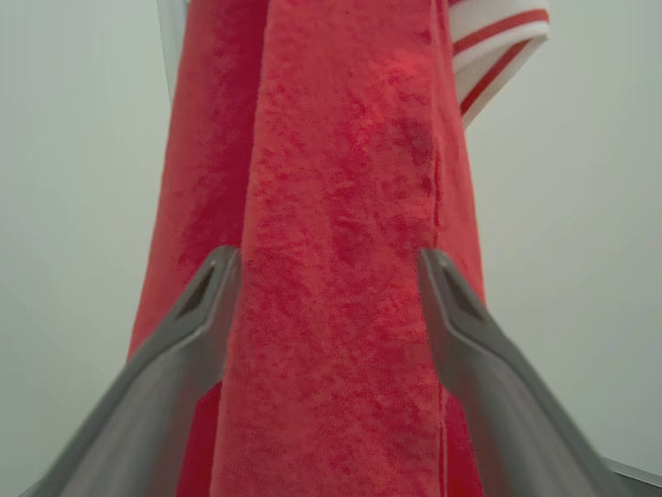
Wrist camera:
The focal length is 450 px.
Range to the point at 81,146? 0.585 m
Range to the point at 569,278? 0.626 m
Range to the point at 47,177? 0.563 m
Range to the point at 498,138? 0.614 m
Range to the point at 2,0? 0.425 m
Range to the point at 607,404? 0.648 m
